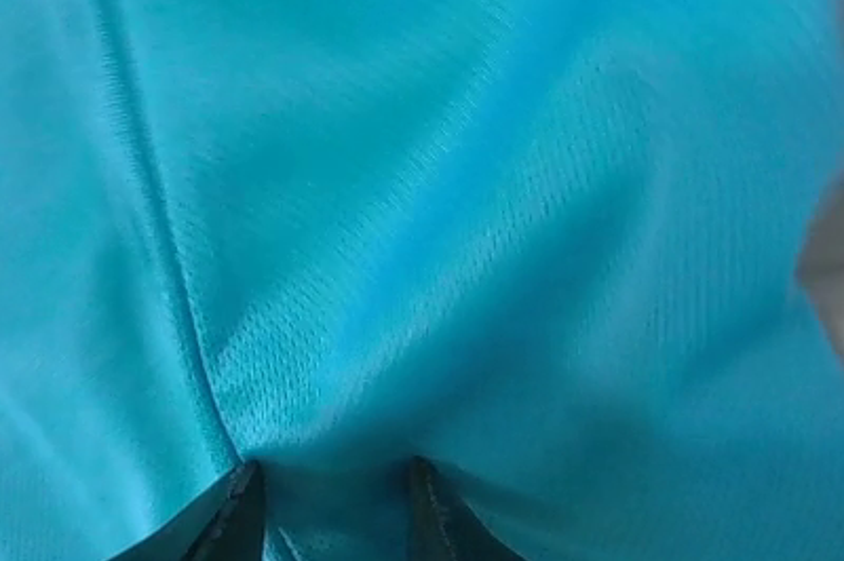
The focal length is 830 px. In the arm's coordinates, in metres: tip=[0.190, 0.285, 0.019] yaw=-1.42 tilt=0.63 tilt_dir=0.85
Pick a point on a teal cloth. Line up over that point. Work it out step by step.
Teal cloth: pixel (169, 182)
Going straight down, the gripper lands at: (333, 486)
Offset right in the picture ≈ -0.032 m
Offset up in the picture ≈ 0.052 m
Picture right, in the arm's axes = (cos(yaw), sin(yaw)) = (cos(-1.42), sin(-1.42)) = (0.150, -0.989)
Picture up, in the arm's axes = (-sin(yaw), cos(yaw)) = (0.989, 0.150)
Move = offset right × picture right + offset up × picture up = -0.032 × (0.150, -0.989) + 0.052 × (0.989, 0.150) = (0.047, 0.039) m
Goal = tip + move = (0.190, 0.285) + (0.047, 0.039) = (0.237, 0.324) m
Distance to move = √(0.047² + 0.039²) = 0.061 m
Already lined up (within 0.02 m)? 0.061 ≥ 0.02, so no
